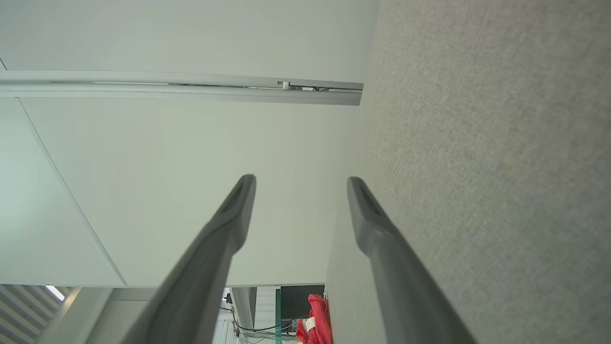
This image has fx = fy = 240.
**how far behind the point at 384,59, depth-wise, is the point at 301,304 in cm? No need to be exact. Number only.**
189

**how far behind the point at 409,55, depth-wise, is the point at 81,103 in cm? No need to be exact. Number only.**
44

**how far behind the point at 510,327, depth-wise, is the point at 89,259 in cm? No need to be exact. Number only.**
90

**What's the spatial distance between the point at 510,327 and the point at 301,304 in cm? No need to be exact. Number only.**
238

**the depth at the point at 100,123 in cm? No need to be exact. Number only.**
69

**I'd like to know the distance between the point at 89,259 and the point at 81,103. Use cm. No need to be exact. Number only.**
78

